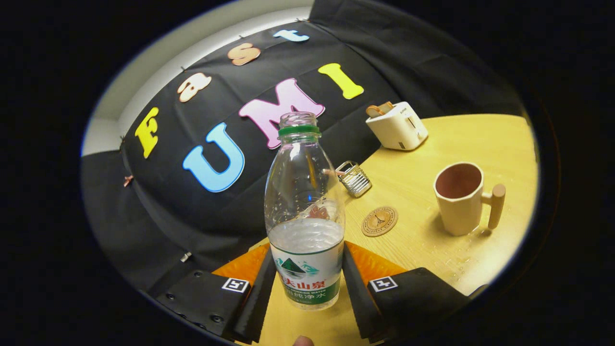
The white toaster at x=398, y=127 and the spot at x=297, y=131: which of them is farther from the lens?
the white toaster at x=398, y=127
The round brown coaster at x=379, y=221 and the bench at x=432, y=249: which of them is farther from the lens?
the round brown coaster
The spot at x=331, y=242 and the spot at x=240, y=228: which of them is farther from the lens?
the spot at x=240, y=228
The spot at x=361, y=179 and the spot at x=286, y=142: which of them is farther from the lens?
the spot at x=361, y=179
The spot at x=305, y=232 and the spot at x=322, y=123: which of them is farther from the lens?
the spot at x=322, y=123
